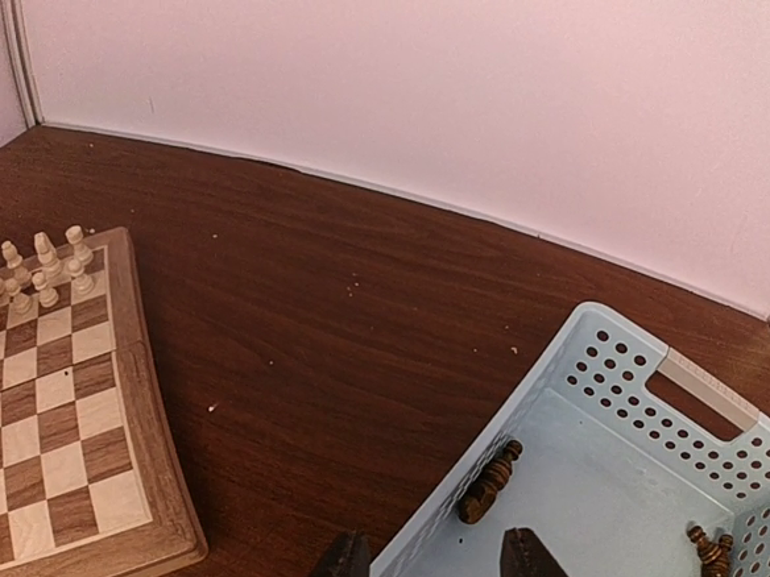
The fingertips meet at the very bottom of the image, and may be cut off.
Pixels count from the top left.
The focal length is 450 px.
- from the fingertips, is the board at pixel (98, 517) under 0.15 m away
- No
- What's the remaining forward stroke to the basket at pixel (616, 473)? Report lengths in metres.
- ~0.148 m
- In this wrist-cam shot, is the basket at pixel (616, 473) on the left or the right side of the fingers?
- Right
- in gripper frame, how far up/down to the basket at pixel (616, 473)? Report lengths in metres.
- Down: 0.127 m
